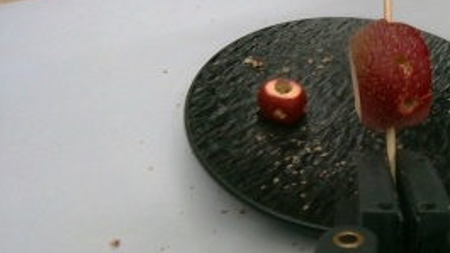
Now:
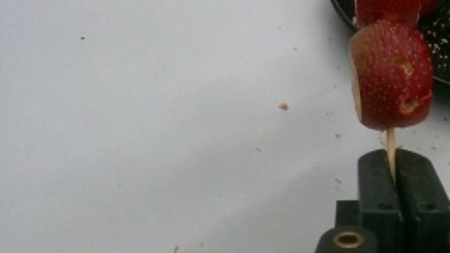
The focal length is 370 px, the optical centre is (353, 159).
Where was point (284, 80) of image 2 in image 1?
[127, 208]
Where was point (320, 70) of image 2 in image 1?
[170, 192]
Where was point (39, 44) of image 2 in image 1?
out of view
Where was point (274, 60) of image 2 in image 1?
[123, 183]
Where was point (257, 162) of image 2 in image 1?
out of view
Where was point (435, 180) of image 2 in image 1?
on the gripper
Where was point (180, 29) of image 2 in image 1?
[30, 153]
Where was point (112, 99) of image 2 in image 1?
out of view
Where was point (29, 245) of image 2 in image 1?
out of view
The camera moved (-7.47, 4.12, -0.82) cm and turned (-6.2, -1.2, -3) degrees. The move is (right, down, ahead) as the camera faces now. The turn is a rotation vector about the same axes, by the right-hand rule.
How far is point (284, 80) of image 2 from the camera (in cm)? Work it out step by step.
Match in image 1: (127, 208)
Lens distortion: small
Corrected for the turn = (127, 208) rotated by (6.2, 1.2, 3) degrees = (138, 156)
Disparity in x = 138 - 284 = -146 px
Pixels from centre = 138 - 353 = -215 px
Depth = (focal length * move right - pixels from centre * move ahead) / disparity = (370 * (-7.47) - (-215) * (-0.82)) / (-146) = (-2763.9 - 176.3) / (-146) = -2940.2 / (-146) = 20.1 cm
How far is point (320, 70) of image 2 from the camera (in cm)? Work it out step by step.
Match in image 1: (170, 192)
Lens distortion: small
Corrected for the turn = (170, 192) rotated by (6.2, 1.2, 3) degrees = (180, 142)
Disparity in x = 180 - 320 = -140 px
Pixels from centre = 180 - 353 = -173 px
Depth = (focal length * move right - pixels from centre * move ahead) / disparity = (370 * (-7.47) - (-173) * (-0.82)) / (-140) = (-2763.9 - 141.86) / (-140) = -2905.76 / (-140) = 20.8 cm
